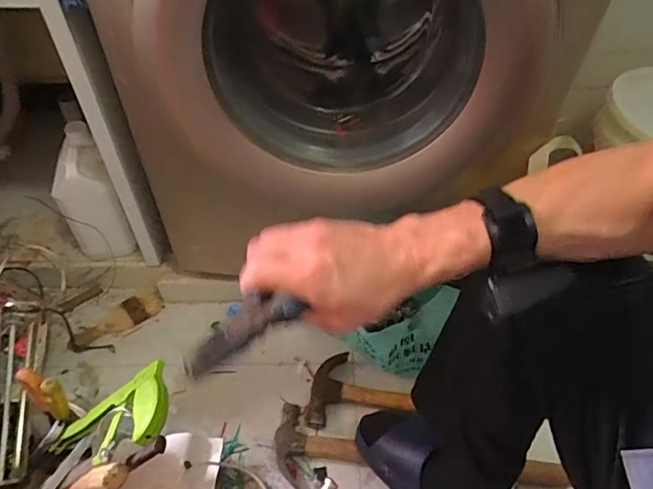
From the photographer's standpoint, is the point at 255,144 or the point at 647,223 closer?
the point at 647,223

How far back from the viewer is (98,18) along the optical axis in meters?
0.55

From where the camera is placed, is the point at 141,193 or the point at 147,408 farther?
the point at 141,193

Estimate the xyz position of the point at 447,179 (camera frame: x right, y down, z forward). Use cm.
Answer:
(18.0, -9.7, 71.2)

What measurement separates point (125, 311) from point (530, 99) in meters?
0.89

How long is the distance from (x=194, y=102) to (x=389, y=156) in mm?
283

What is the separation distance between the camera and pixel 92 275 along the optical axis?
962 millimetres

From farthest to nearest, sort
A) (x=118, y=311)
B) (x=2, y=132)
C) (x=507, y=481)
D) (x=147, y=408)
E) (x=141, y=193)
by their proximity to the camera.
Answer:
(x=2, y=132) → (x=118, y=311) → (x=141, y=193) → (x=507, y=481) → (x=147, y=408)

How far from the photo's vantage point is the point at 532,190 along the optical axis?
0.38 metres

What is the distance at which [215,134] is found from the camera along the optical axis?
64.8cm

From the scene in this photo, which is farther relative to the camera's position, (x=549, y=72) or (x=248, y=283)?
(x=549, y=72)

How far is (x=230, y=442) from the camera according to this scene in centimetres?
79.4

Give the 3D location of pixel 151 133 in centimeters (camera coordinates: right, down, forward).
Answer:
(-24.6, -15.7, 67.0)

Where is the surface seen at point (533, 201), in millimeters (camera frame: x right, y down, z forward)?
(162, -34, 373)

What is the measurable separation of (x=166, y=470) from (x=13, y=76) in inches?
41.15

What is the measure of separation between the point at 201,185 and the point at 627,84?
32.31 inches

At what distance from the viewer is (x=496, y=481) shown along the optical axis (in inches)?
22.81

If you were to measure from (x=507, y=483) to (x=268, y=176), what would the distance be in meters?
0.51

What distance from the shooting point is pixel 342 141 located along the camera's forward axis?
2.383 feet

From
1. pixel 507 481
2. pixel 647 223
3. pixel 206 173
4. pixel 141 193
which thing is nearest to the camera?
pixel 647 223

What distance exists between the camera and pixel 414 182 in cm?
71.3

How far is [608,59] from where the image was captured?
106.9 cm

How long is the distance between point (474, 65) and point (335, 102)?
0.53 meters
